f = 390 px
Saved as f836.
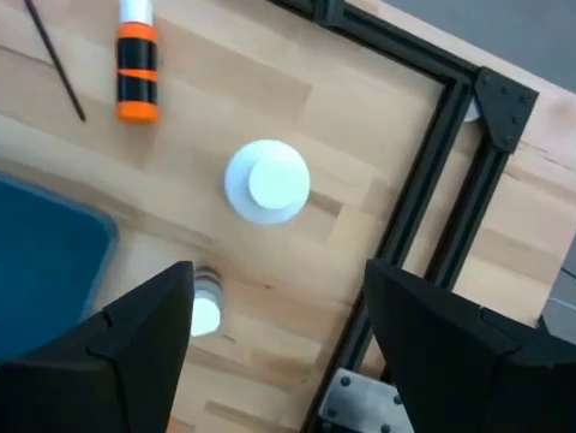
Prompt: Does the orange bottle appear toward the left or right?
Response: left

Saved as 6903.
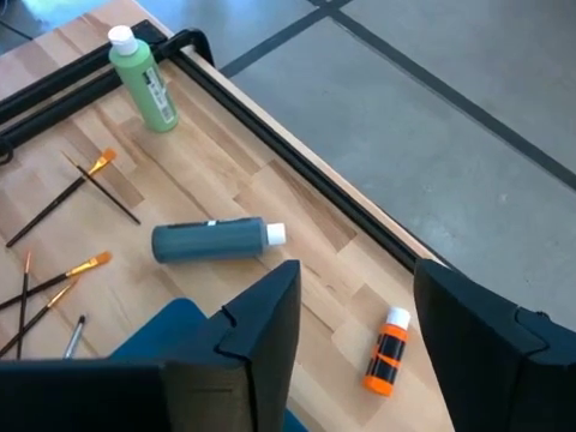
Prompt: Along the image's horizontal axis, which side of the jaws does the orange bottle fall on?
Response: right

